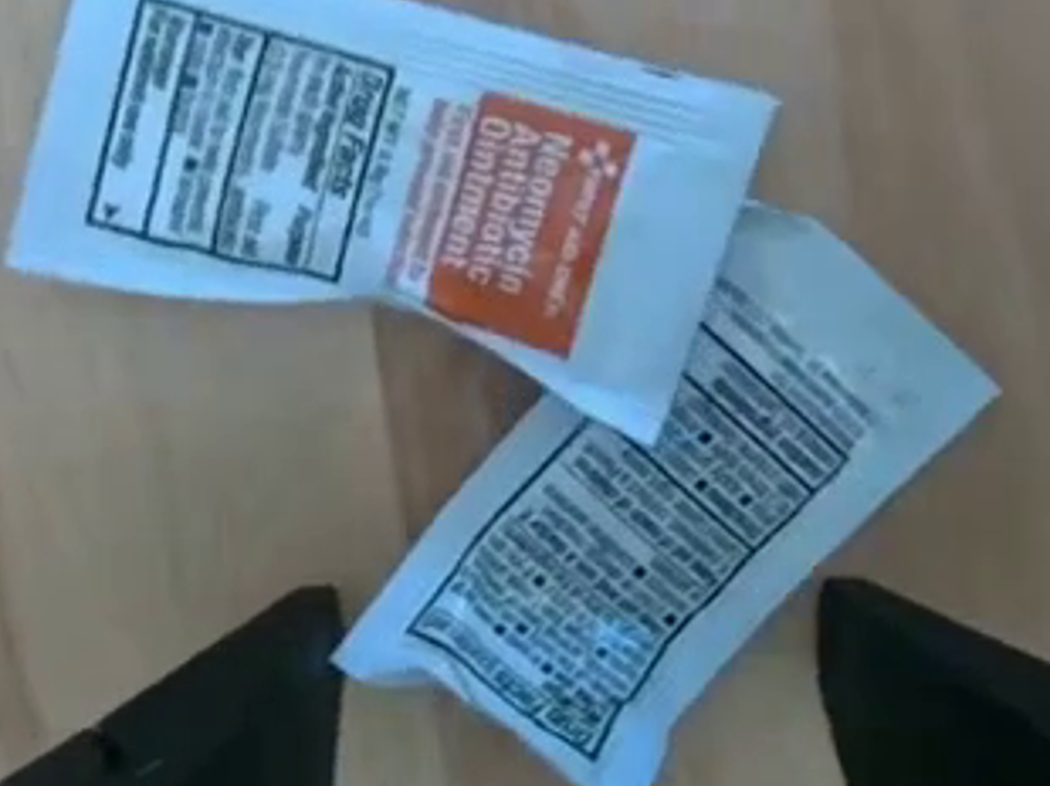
With the gripper opened to 5 centimeters, will the packet seen at x=320, y=143 fit between the fingers? Answer yes or no. Yes.
What's the camera depth reading for the packet seen at x=320, y=143? About 10.1 centimeters.
